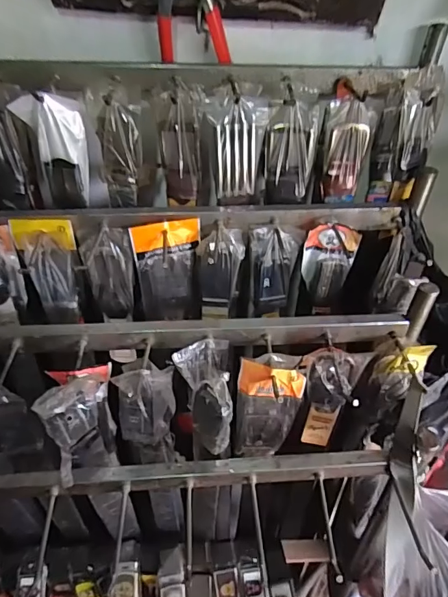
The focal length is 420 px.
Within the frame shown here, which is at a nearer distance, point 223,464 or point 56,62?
point 223,464

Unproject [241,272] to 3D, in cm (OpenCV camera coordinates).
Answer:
(2.4, -3.4, 56.7)

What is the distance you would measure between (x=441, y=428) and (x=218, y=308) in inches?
13.43

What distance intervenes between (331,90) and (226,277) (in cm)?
27.2

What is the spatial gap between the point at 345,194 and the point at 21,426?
1.545 feet

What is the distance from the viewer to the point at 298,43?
0.534m

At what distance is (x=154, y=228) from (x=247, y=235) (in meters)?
0.114

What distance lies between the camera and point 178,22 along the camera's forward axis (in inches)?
20.35

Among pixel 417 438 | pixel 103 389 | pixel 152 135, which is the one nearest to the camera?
pixel 417 438

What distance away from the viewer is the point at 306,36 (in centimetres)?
52.8

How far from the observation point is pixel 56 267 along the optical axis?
509 millimetres

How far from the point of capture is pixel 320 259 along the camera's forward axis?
1.761ft

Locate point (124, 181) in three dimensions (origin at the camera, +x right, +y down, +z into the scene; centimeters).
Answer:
(-12.4, -14.6, 52.7)

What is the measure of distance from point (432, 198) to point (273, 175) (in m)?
0.286

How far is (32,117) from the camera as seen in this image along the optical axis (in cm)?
47.0

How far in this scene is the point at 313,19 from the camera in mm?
495

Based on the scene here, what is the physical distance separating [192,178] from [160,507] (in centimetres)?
49.5

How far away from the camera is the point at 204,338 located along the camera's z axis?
1.561ft

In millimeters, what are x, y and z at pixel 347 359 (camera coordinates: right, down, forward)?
(136, 68, 466)

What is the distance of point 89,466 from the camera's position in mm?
469

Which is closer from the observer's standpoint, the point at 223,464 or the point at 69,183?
the point at 223,464

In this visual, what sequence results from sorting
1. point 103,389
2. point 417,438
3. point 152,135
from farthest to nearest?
point 152,135 → point 103,389 → point 417,438

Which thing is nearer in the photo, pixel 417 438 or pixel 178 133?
pixel 417 438
